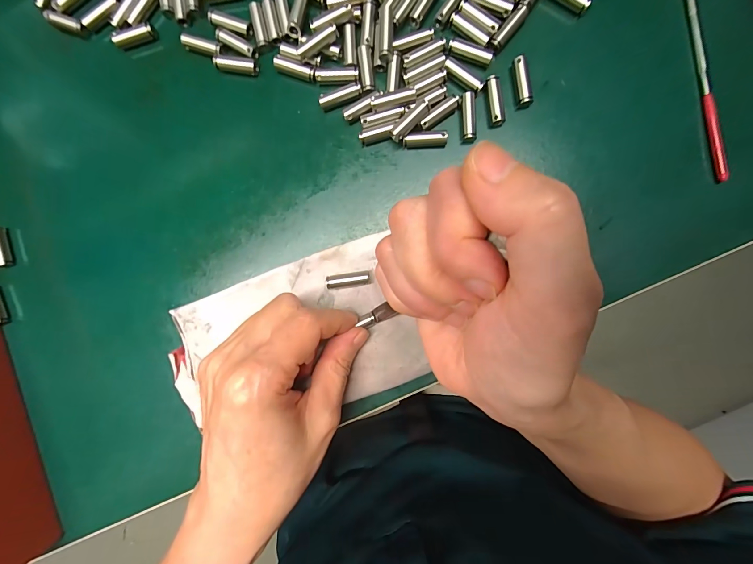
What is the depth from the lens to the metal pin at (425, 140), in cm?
18.6
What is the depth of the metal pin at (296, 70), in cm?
19.2
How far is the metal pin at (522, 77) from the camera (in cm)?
18.2
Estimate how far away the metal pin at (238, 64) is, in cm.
19.5
